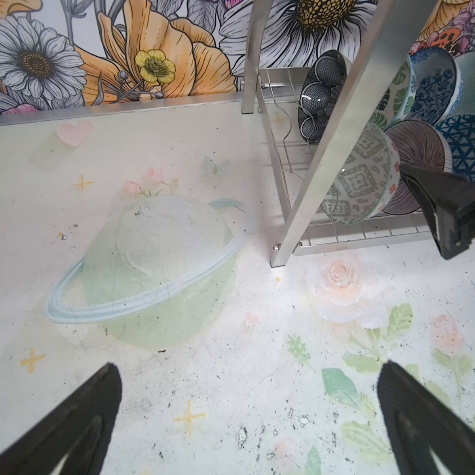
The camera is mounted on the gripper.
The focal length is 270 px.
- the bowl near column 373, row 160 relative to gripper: right: 14.2 centimetres, then up: 1.7 centimetres, then forward: 24.0 centimetres
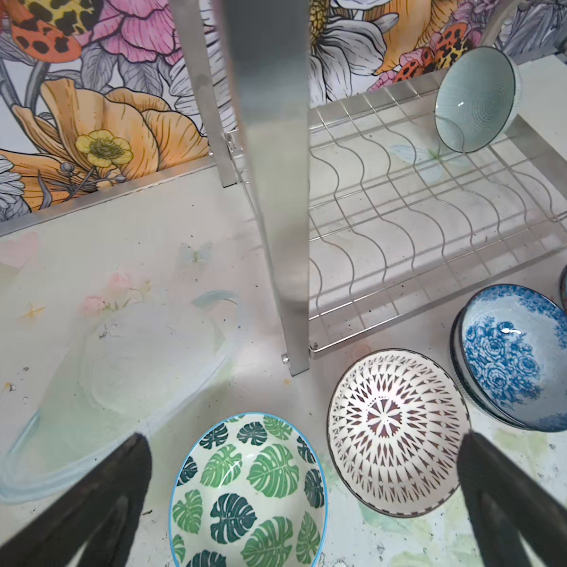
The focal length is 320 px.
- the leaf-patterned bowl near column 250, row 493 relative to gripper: left: 4.9 centimetres, then down: 20.9 centimetres, then forward: 11.4 centimetres
